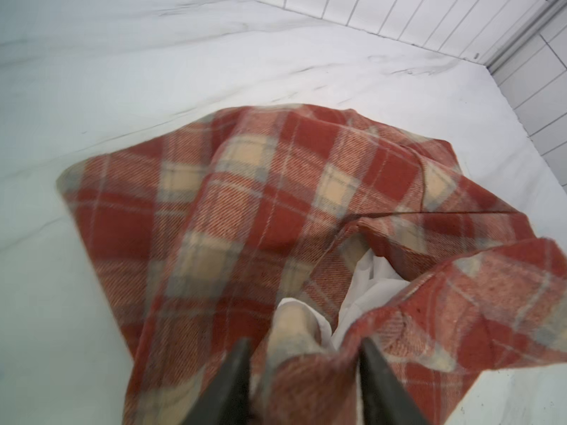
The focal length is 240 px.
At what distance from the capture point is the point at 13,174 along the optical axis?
19.1 cm

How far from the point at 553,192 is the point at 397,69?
15.29 inches

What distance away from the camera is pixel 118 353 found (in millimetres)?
169

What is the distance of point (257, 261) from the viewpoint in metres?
0.20

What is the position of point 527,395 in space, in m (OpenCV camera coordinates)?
(0.276, 0.194, 0.253)

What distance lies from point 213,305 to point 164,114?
0.605 feet

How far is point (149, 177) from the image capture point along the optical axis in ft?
0.71

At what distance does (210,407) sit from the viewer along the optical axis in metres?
0.06

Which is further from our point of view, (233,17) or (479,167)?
(479,167)

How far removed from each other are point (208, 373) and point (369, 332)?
0.13 m

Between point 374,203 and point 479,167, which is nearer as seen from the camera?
point 374,203

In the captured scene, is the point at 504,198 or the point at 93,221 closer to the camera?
the point at 93,221

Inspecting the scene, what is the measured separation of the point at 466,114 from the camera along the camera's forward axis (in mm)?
446

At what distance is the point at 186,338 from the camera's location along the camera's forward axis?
0.569ft

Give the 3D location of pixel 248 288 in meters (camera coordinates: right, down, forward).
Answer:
(-0.029, 0.060, 0.203)

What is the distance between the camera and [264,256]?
207mm

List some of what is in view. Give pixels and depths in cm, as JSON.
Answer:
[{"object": "plaid skirt", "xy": [280, 205], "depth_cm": 20.8}]

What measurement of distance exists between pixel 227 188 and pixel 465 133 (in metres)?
0.45
